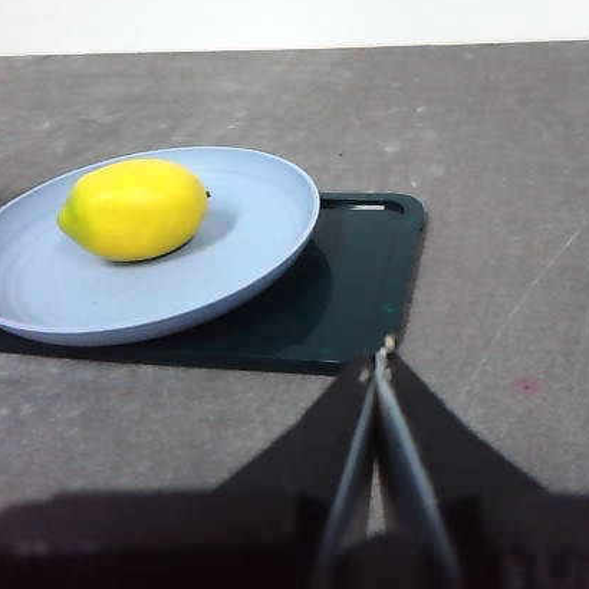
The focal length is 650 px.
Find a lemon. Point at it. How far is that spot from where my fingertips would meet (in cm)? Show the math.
Where the fingertips would meet: at (381, 397), depth ≈ 12.3 cm
Lemon: at (137, 209), depth ≈ 34.2 cm
Forward = object depth − fingertip depth = 34.2 − 12.3 = 21.9 cm
Right of the fingertips ≈ -12.7 cm
Down from the fingertips ≈ -4.7 cm
Distance = √(forward² + right² + down²) = √(21.9² + (-12.7)² + (-4.7)²) = 25.7 cm
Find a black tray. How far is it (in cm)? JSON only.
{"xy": [334, 305], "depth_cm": 33.8}
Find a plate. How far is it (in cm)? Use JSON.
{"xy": [22, 273], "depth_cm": 36.4}
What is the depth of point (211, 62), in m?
0.73
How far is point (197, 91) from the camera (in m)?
0.65
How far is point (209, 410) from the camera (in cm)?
28.8
